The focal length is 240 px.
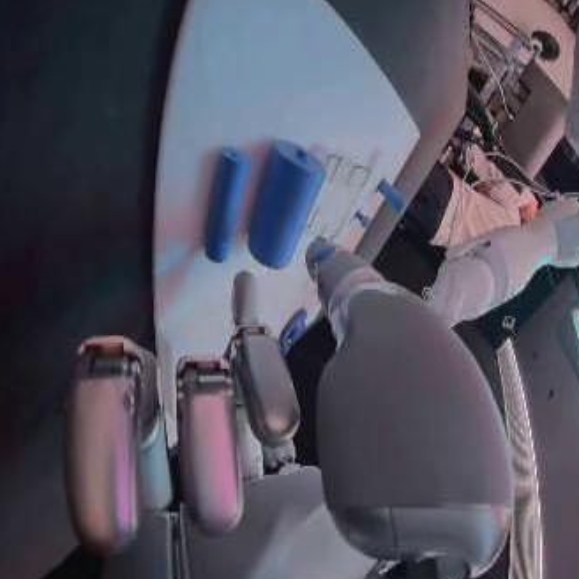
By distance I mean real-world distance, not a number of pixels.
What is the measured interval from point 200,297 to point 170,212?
0.066 metres

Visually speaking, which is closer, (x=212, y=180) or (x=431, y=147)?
(x=212, y=180)

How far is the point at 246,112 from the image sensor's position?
0.107 meters

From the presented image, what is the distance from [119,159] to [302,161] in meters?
0.089

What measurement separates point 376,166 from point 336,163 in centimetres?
13.2

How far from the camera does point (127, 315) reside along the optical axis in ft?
0.402

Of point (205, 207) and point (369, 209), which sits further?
point (369, 209)

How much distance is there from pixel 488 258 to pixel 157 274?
0.496 metres

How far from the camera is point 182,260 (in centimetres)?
13.1

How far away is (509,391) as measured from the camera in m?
1.772

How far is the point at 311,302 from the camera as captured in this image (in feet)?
1.409

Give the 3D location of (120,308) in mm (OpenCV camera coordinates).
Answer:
(-95, 5, 116)

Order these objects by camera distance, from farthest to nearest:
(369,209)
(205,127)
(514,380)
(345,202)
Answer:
(514,380) > (369,209) > (345,202) > (205,127)

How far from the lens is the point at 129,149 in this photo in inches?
3.10

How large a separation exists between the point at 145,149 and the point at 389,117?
233 mm

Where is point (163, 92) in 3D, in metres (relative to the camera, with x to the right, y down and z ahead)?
(-0.048, -0.062, 0.075)

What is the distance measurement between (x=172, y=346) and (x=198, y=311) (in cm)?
3.0

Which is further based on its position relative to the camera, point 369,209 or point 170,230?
point 369,209

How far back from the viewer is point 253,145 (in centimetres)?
12.4

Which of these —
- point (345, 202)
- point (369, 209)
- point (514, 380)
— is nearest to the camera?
point (345, 202)

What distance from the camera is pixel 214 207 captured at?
0.374 ft

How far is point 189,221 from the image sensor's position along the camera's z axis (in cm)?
12.0

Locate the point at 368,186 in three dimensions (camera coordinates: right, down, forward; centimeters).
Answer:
(9.3, -10.2, 27.3)
